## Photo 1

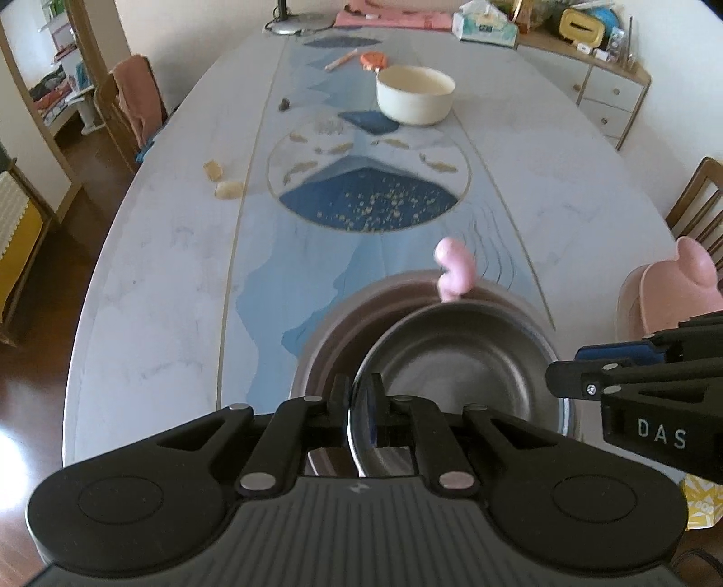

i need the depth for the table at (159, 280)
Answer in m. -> I'd say 0.308m.
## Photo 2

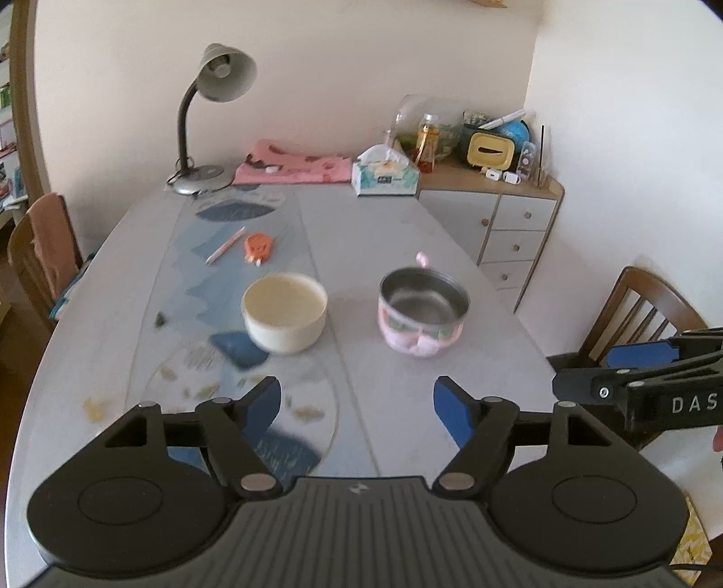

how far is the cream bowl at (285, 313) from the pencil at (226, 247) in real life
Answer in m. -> My estimate is 0.240m.
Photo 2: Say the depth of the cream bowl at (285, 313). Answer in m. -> 0.470m, roughly.
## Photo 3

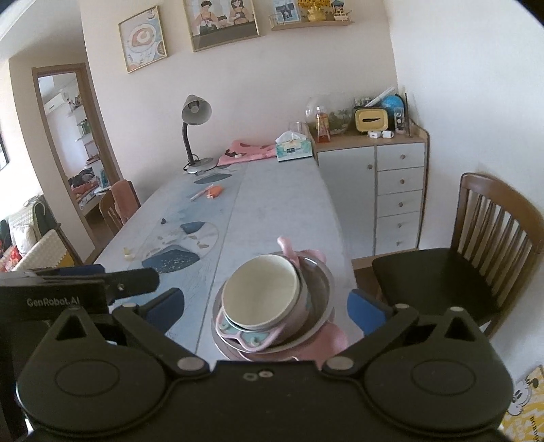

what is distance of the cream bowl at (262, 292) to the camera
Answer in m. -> Its depth is about 0.353m.
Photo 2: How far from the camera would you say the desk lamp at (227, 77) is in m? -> Approximately 0.620m.
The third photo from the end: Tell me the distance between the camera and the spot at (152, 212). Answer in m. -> The camera is 0.358m from the spot at (152, 212).
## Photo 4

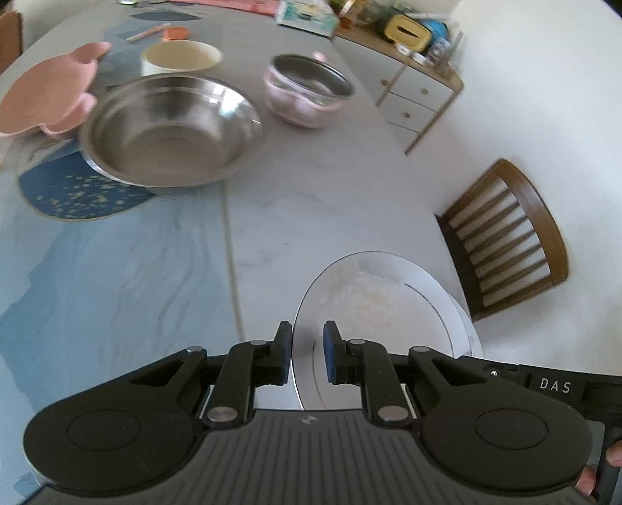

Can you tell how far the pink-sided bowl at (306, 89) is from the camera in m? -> That's 0.314m.
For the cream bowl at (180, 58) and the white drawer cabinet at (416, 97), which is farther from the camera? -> The white drawer cabinet lies farther out.
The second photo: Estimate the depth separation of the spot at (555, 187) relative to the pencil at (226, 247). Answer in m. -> Roughly 0.447m.
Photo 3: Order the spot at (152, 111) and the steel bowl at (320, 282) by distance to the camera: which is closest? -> The steel bowl at (320, 282) is in front.
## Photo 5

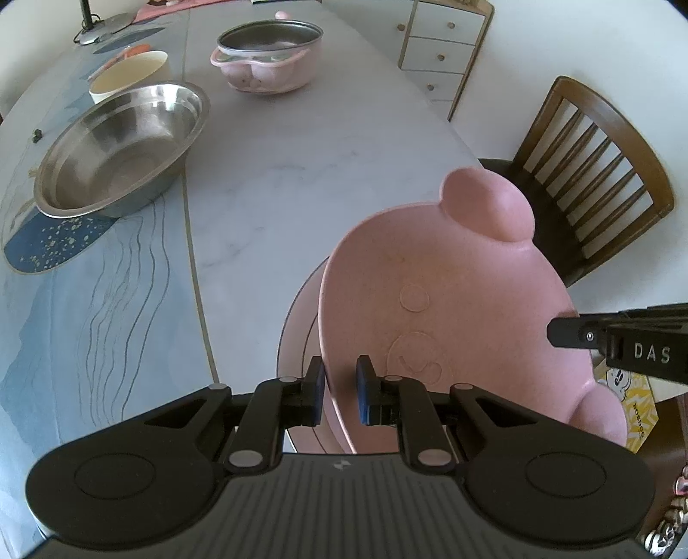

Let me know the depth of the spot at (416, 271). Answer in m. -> That's 0.188m.
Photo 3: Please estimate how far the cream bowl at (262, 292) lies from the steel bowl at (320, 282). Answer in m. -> Just about 0.087m.
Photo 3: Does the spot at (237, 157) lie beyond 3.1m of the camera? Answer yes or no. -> no
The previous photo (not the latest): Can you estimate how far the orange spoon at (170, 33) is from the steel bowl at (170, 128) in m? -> Estimated: 0.325m.
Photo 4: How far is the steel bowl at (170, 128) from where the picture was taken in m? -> I'd say 0.297m.
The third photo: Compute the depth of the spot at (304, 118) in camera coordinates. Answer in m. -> 1.354m from the camera.
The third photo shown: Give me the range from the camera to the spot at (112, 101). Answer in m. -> Roughly 1.273m from the viewpoint.
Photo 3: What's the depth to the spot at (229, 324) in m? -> The camera is 0.336m from the spot at (229, 324).
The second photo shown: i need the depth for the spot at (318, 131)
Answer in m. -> It's 1.045m away.
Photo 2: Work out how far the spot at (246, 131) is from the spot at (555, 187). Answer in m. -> They're about 1.117m apart.
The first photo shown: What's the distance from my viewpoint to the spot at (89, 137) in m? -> The depth is 2.010m.
